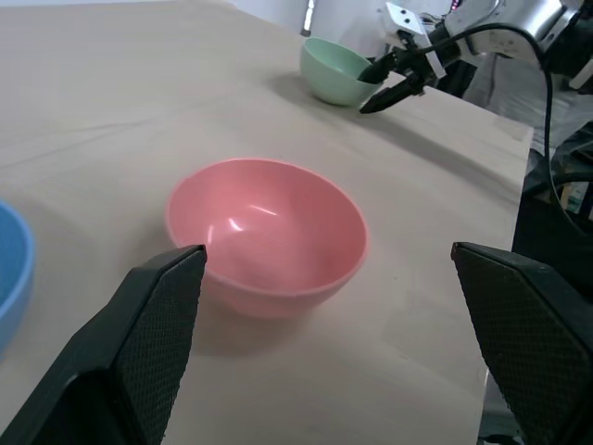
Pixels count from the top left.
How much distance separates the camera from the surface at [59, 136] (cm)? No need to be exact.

Roughly 35 cm

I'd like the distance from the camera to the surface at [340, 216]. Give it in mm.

Roughly 273 mm

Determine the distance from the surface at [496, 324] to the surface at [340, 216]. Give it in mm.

Roughly 194 mm

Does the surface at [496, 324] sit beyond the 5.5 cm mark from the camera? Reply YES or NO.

YES

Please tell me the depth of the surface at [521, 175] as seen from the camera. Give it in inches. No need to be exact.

Roughly 20 in

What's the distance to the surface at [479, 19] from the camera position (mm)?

Roughly 403 mm

